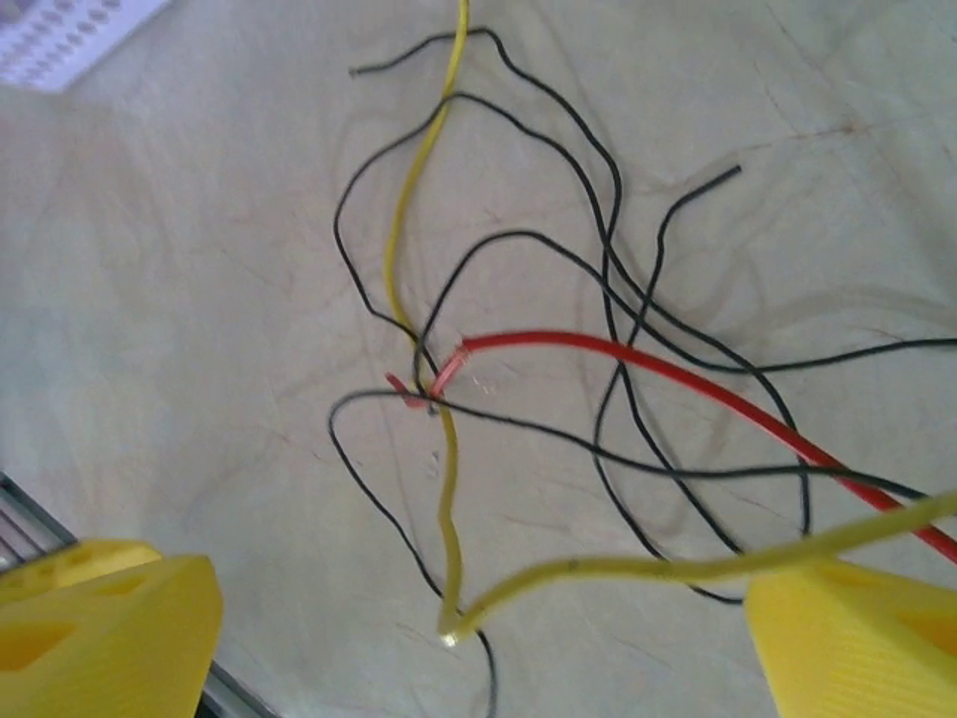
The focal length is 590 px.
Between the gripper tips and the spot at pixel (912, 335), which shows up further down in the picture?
The gripper tips are further down in the picture.
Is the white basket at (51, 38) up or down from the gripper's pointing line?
Shift up.
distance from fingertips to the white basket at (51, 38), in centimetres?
36.2 cm away.
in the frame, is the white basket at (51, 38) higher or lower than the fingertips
The white basket at (51, 38) is higher in the frame.
